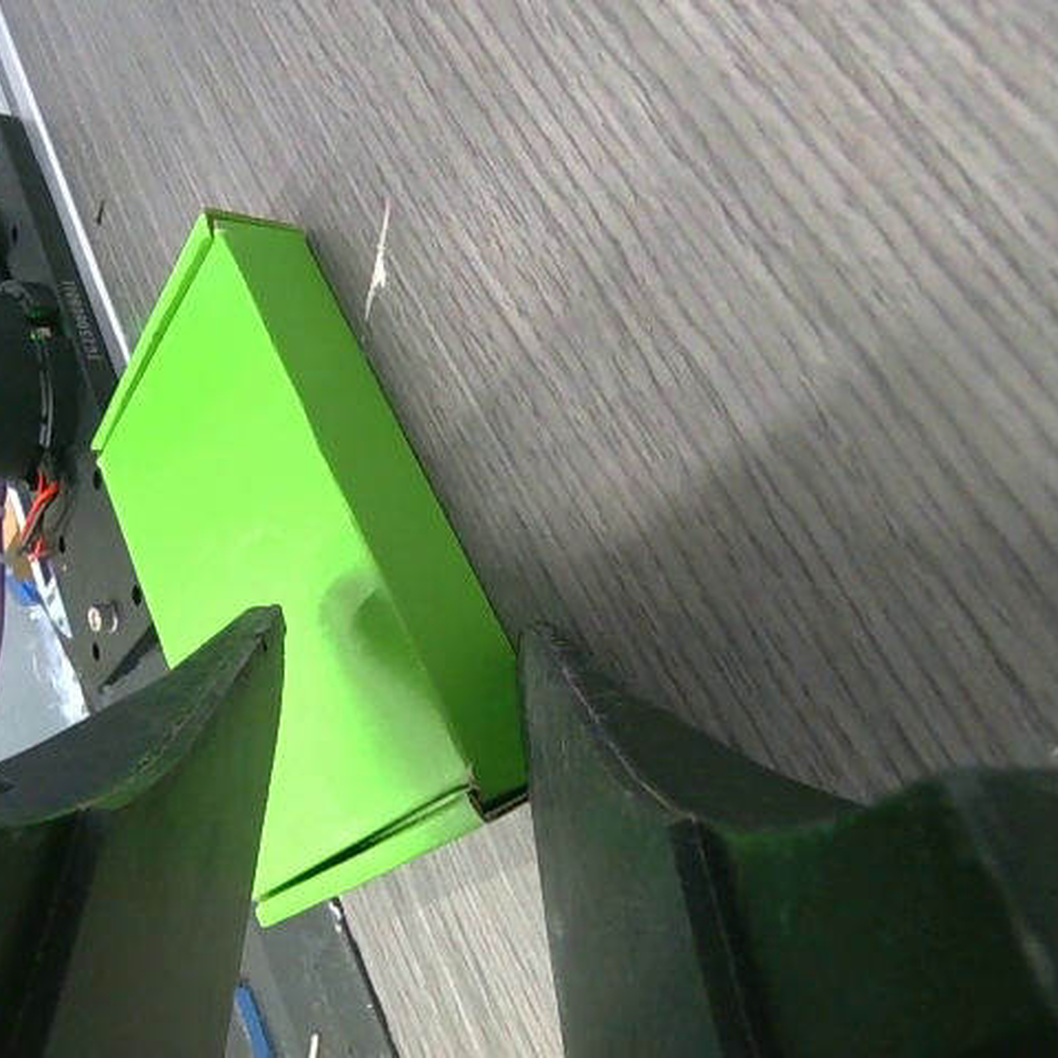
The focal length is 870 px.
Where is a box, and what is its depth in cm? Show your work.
Location: (261, 472)
Opposite edges: (187, 242), (412, 855)
Apparent size = sqrt((412 - 187)**2 + (855 - 242)**2) = 653 px
True size ~ 12.9 cm
Depth = focal length * true size / apparent size = 870 * 12.9 / 653 = 17.2 cm
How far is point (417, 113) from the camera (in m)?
0.160
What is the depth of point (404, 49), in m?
0.161
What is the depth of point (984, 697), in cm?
10.2
